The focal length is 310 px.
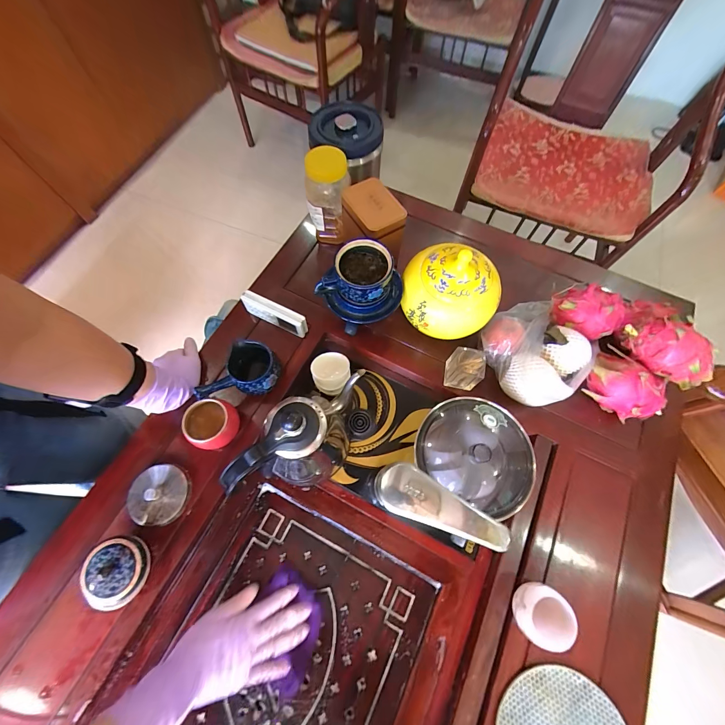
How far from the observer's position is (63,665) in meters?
0.39

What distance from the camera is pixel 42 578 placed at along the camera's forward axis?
1.404 feet

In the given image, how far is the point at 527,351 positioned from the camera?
19.67 inches

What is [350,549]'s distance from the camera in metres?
0.47

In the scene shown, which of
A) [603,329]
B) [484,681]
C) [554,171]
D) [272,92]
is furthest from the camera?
[272,92]

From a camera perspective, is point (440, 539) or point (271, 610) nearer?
point (271, 610)

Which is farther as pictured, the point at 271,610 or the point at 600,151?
the point at 600,151

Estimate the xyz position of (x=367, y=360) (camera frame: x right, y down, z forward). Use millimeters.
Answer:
(9, -4, 577)

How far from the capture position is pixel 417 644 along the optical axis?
42.9cm

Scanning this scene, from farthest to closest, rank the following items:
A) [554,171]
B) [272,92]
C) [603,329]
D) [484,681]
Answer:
1. [272,92]
2. [554,171]
3. [603,329]
4. [484,681]

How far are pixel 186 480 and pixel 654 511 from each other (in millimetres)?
718

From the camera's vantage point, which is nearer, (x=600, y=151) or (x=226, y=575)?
(x=226, y=575)

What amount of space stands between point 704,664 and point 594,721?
5.096 ft

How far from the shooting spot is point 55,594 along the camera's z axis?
16.33 inches

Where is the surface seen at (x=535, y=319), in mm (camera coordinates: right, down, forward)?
(300, -74, 538)

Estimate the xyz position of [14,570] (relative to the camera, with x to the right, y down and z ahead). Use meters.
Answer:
(-0.466, 0.279, 0.417)

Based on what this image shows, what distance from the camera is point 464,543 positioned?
470 millimetres

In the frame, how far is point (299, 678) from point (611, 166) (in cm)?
151.4

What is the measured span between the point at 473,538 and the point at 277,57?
1619 millimetres

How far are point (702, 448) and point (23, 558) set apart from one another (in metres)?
1.25

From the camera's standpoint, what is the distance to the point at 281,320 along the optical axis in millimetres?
533

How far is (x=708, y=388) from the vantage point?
1.801 ft

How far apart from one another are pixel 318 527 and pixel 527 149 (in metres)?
1.26
